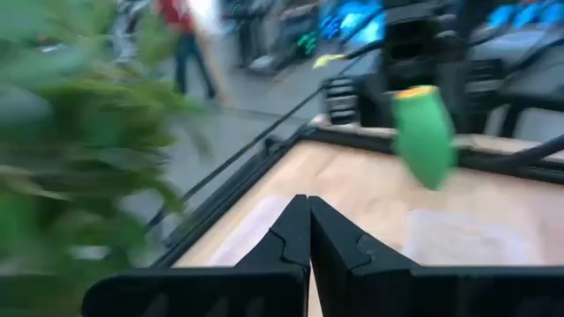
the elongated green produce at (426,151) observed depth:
0.241 m
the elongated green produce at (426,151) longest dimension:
0.092 m
